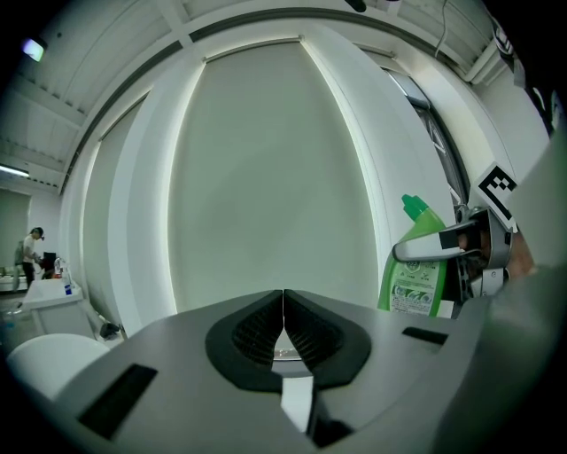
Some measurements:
camera to the spot at pixel column 299, row 200 distance pls
A rough figure will do.
Roughly 43cm.
For this image, determine the depth of the spot at pixel column 169, row 285. A rough figure will do.
I'd estimate 45cm.
Compute the depth of the spot at pixel column 342, row 203 in camera coordinates. A rough figure will do.
42cm.
From where this photo was taken, how far away is the spot at pixel column 345, row 124? A rough figure will do.
The spot at pixel column 345, row 124 sits about 44cm away.
What's the 3D distance the spot at pixel column 299, row 200 to the spot at pixel column 308, row 117? A rough figure will do.
37cm or so.
distance camera the spot at pixel column 214, row 144
A rough figure will do.
Somewhere near 49cm.
the spot at pixel column 166, row 233 further than 20cm from cam
yes
What's the distance between the spot at pixel column 342, row 203 and the spot at pixel column 166, row 233? A rough figure will do.
That's roughly 72cm.
